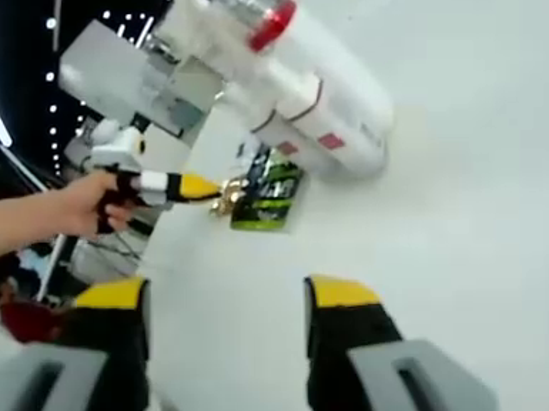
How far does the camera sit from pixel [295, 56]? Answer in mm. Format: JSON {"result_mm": 164}
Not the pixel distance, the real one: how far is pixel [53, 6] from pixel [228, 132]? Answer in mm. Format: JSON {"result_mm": 3920}
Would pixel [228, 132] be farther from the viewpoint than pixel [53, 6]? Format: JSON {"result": false}
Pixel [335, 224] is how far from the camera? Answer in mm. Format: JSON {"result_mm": 225}
